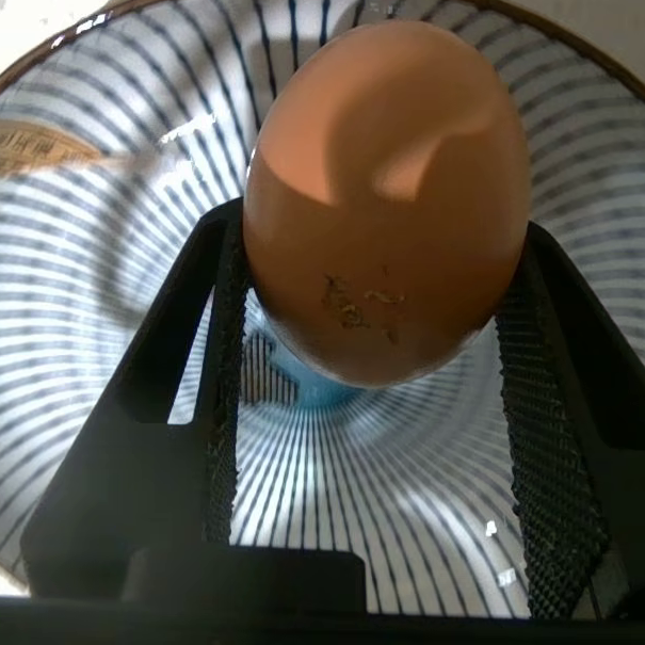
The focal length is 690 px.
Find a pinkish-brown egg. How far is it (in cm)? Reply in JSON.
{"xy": [384, 197], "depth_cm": 9.3}
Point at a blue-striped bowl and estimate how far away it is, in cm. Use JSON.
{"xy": [48, 304], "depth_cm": 16.3}
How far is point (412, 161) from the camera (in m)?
0.092
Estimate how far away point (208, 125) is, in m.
0.145
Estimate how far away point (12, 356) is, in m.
0.166
